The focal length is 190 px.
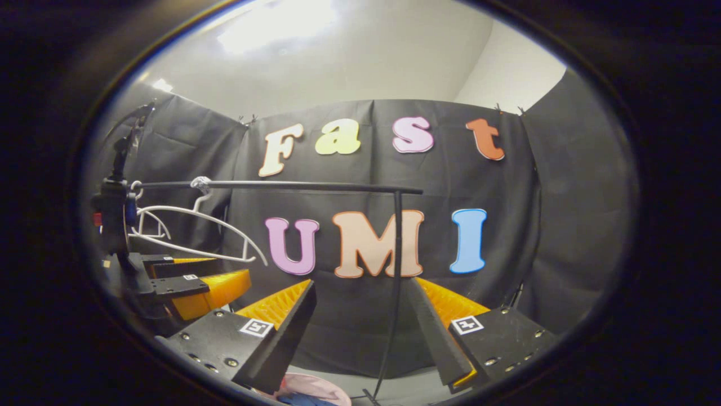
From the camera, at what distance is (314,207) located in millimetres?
786

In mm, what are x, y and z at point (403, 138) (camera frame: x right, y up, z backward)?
(195, 364, -774)

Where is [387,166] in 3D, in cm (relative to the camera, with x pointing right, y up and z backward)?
(11.2, 20.2, -76.1)

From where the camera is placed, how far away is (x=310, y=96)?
115.4 centimetres

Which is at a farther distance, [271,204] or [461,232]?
[271,204]

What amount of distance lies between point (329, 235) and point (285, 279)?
0.330 meters

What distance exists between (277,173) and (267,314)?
927 millimetres

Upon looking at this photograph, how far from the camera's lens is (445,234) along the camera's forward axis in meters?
0.650

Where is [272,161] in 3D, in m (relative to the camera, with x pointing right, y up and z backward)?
(-0.504, 0.295, -0.903)

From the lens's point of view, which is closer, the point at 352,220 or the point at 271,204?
the point at 352,220

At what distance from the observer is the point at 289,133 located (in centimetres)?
92.5

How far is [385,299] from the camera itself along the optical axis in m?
0.653

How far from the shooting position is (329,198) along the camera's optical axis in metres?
0.780

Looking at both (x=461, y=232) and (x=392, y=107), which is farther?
(x=392, y=107)

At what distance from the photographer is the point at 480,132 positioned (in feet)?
2.229

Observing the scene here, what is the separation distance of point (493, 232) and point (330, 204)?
0.714 metres

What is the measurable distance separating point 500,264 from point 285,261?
96.7 centimetres

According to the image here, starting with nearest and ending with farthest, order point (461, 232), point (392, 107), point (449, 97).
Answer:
1. point (461, 232)
2. point (392, 107)
3. point (449, 97)

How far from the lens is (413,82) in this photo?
1.242 meters

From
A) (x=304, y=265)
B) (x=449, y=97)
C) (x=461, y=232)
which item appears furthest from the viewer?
(x=449, y=97)

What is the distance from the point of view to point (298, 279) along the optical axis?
72.3 cm

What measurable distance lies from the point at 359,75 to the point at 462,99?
42.25 inches

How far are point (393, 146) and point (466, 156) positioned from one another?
343 millimetres
